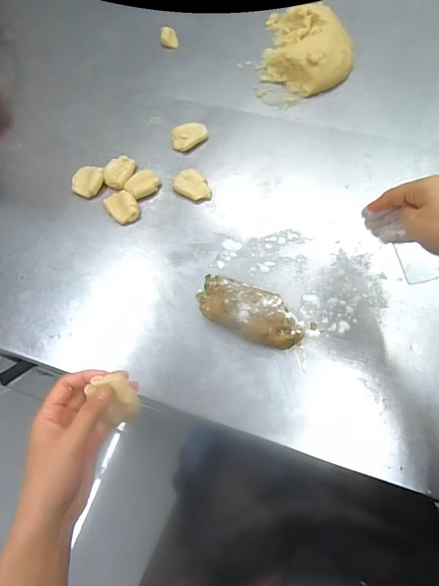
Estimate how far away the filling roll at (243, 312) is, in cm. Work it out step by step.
Endpoints: (195, 295), (304, 332)
Physical size ≈ 12.9 cm
Size in the image = √((304 − 195)² + (332 − 295)²) = 115 px
Focal length ≈ 390 px
Distance from the camera = focal length × physical size ÷ size in the image = 390 × 12.9 ÷ 115 = 43.7 cm
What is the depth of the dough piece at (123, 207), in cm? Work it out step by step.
Endpoints: (113, 193), (133, 223)
Physical size ≈ 4.9 cm
Size in the image = √((133 − 113)² + (223 − 193)²) = 36 px
Distance from the camera = focal length × physical size ÷ size in the image = 390 × 4.9 ÷ 36 = 53.1 cm
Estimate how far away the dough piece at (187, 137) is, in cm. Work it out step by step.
Endpoints: (170, 137), (208, 137)
Physical size ≈ 5.4 cm
Size in the image = 208 − 170 = 38 px
Distance from the camera = focal length × physical size ÷ size in the image = 390 × 5.4 ÷ 38 = 55.4 cm
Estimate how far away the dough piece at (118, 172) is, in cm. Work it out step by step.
Endpoints: (131, 158), (109, 187)
Physical size ≈ 5.2 cm
Size in the image = √((131 − 109)² + (187 − 158)²) = 36 px
Distance from the camera = focal length × physical size ÷ size in the image = 390 × 5.2 ÷ 36 = 56.3 cm
